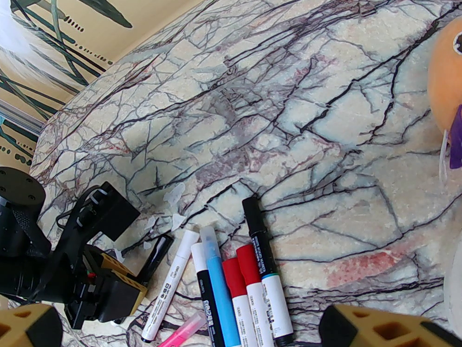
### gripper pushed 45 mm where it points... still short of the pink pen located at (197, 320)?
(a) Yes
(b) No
a

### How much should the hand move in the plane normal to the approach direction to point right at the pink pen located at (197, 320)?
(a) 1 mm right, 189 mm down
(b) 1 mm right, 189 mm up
a

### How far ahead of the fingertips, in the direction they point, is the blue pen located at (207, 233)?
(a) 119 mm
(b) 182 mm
b

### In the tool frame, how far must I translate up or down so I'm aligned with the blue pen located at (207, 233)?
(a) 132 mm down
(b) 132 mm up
a

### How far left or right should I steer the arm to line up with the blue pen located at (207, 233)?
12 mm right

